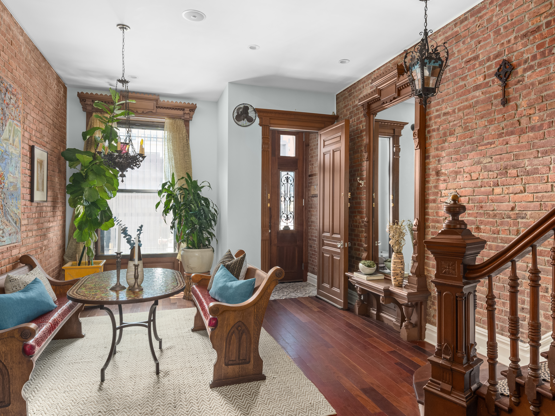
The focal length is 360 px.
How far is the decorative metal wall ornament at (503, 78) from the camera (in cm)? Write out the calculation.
Opposite edges: (510, 63), (501, 105)
True size ≈ 35.2 cm
Size in pixels = sqrt((510 - 501)^2 + (105 - 63)^2) = 43 px
Distance = focal length * true size / size in pixels = 360 * 35.2 / 43 = 294.7 cm
